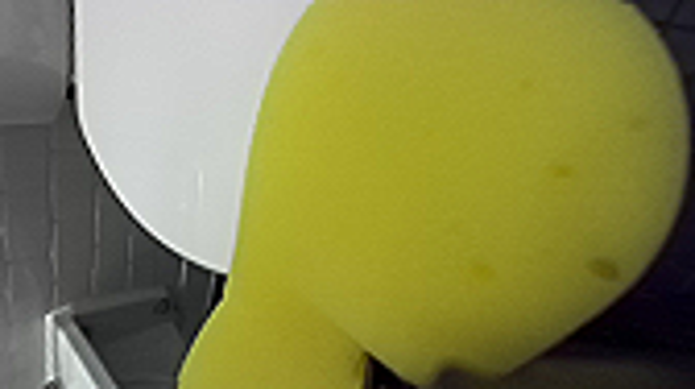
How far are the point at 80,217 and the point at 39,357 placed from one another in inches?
15.04

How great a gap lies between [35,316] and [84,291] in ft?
0.330

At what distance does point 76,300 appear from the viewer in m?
0.857

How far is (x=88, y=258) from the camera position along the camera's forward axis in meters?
0.833

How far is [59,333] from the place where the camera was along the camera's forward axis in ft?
2.616

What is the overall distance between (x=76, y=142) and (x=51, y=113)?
204mm

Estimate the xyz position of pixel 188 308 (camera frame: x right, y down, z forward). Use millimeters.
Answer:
(-480, 356, 1159)

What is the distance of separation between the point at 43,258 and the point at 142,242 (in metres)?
0.205

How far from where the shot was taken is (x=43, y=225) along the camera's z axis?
72.9cm

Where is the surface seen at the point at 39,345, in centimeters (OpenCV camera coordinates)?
(-70.0, 34.7, 84.1)

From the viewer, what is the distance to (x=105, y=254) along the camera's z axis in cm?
85.9

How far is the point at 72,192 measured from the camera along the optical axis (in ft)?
2.432

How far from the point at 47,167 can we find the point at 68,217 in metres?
0.122

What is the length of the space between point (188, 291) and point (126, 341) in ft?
0.693

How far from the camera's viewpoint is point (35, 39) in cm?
45.3

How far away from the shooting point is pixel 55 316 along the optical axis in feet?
2.704

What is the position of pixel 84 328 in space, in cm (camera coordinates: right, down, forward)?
(-61.2, 31.8, 86.8)

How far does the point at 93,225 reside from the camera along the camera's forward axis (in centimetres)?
80.6
